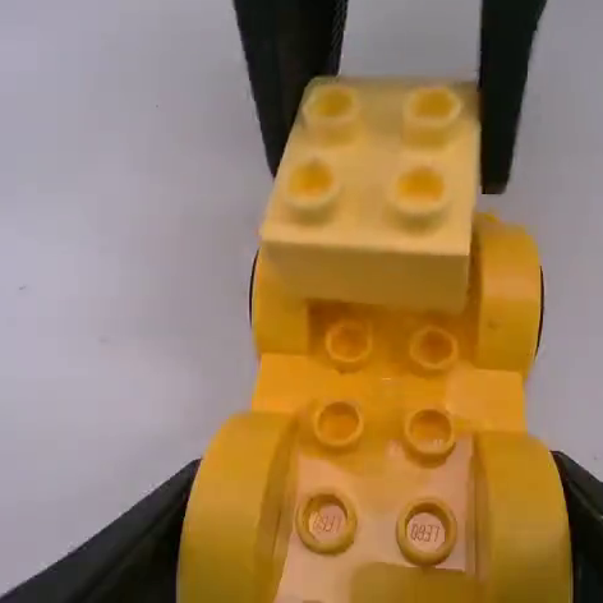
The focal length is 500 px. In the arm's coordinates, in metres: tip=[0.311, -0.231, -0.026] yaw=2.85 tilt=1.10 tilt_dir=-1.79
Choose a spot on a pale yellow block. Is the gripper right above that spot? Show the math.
Pale yellow block: pixel (377, 201)
Spot straight below the gripper: (377, 482)
Error right in the image ~ 0.007 m
Error up in the image ~ 0.030 m
Image right, in the arm's axes = (cos(yaw), sin(yaw)) = (cos(2.85), sin(2.85)) = (-0.958, 0.287)
Image up, in the arm's axes = (-sin(yaw), cos(yaw)) = (-0.287, -0.958)
Move = error right * image right + error up * image up = 0.007 * (-0.958, 0.287) + 0.030 * (-0.287, -0.958) = (-0.015, -0.027) m
Target = tip + move = (0.311, -0.231) + (-0.015, -0.027) = (0.296, -0.258) m
Length of the move = sqrt((-0.015)**2 + (-0.027)**2) = 0.031 m
Lined up (within 0.02 m)? 0.031 >= 0.02, so no
